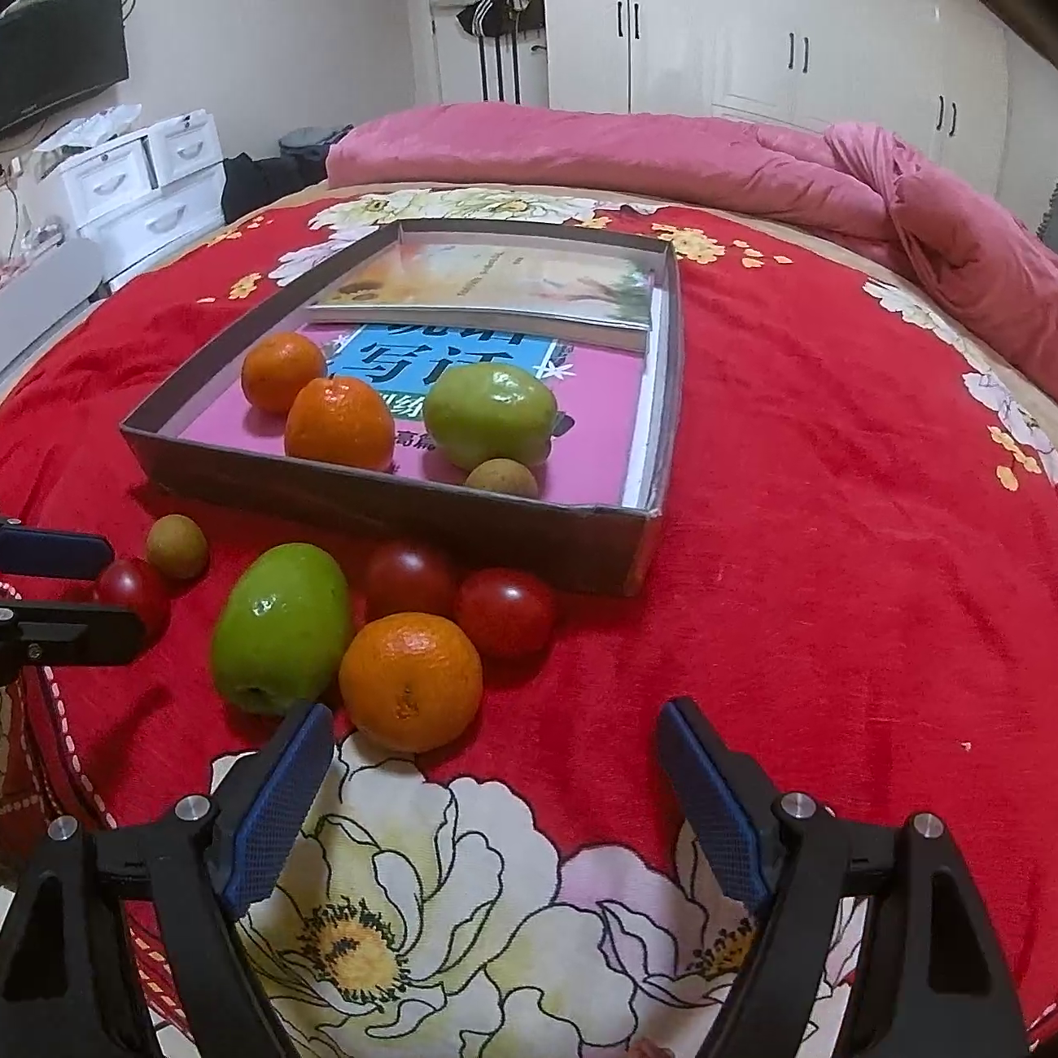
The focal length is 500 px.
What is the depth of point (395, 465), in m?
0.187
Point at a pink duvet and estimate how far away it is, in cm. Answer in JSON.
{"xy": [666, 163], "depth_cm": 48.7}
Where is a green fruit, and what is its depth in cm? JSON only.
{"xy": [281, 627], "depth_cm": 12.4}
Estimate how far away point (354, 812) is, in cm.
11.9
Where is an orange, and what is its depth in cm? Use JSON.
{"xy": [412, 682], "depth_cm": 12.1}
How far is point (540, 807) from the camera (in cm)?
11.6
